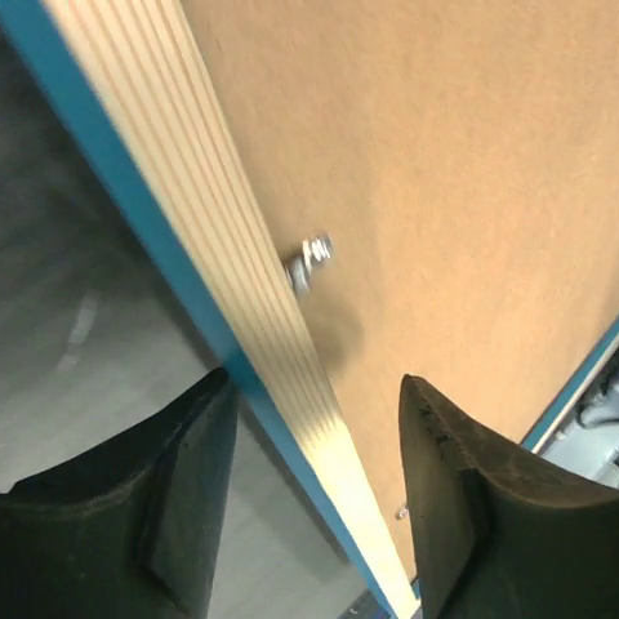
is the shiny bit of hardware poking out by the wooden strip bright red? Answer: no, it's silver
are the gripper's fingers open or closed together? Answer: open, with a gap between them
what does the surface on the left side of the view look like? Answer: it's a plain grey surface with some darker shadowy areas.
